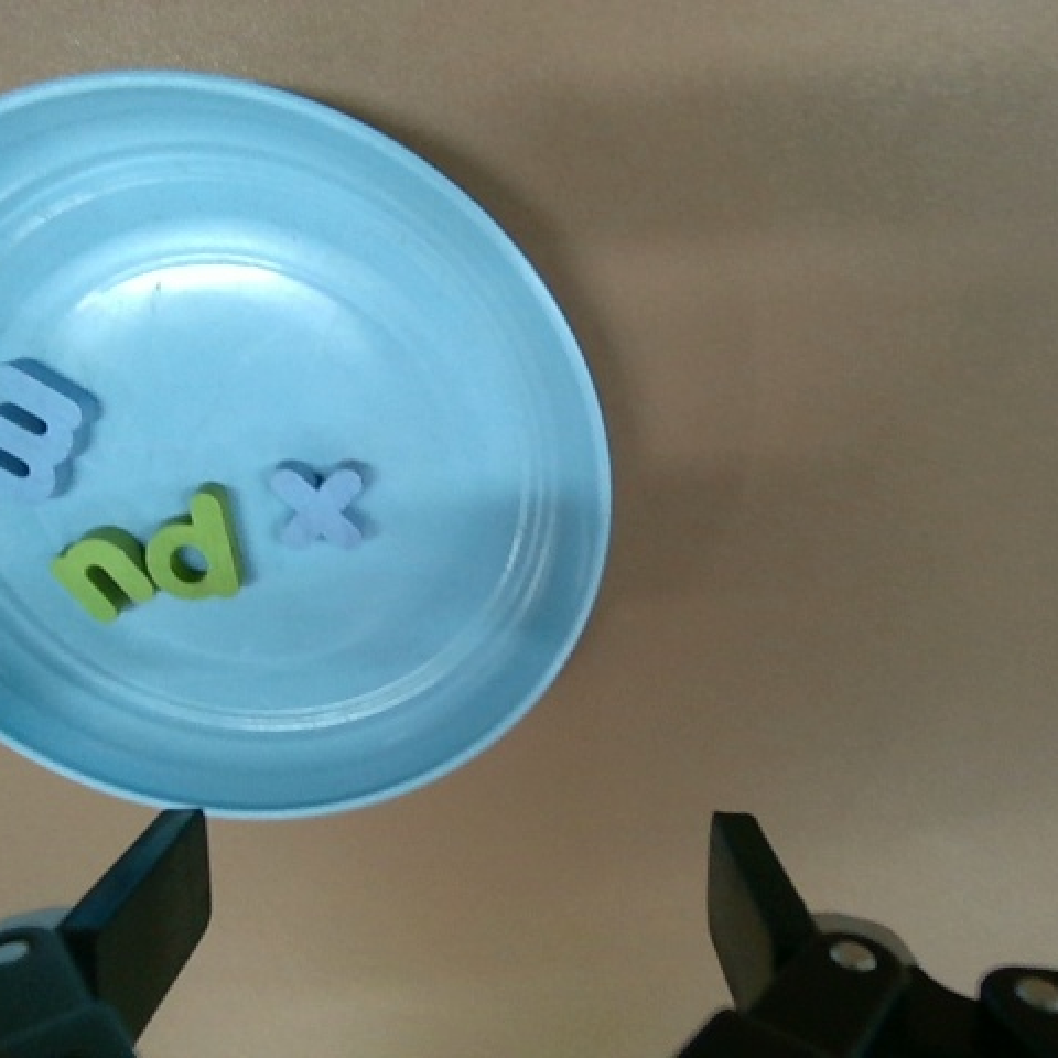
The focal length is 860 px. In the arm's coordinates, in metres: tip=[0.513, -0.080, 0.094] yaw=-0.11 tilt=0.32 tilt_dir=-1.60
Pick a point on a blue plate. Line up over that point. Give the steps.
Blue plate: pixel (461, 265)
Going straight down, the gripper lands at: (466, 625)
Error right in the picture ~ 0.003 m
Error up in the picture ~ 0.101 m
Picture right, in the arm's axes = (cos(yaw), sin(yaw)) = (cos(-0.11), sin(-0.11)) = (0.994, -0.110)
Picture up, in the arm's axes = (-sin(yaw), cos(yaw)) = (0.110, 0.994)
Move = error right * picture right + error up * picture up = 0.003 * (0.994, -0.110) + 0.101 * (0.110, 0.994) = (0.014, 0.100) m
Goal = tip + move = (0.513, -0.080) + (0.014, 0.100) = (0.527, 0.020) m
Distance to move = sqrt(0.014**2 + 0.100**2) = 0.101 m
Lined up to begin with (within 0.02 m)? 0.101 >= 0.02, so no
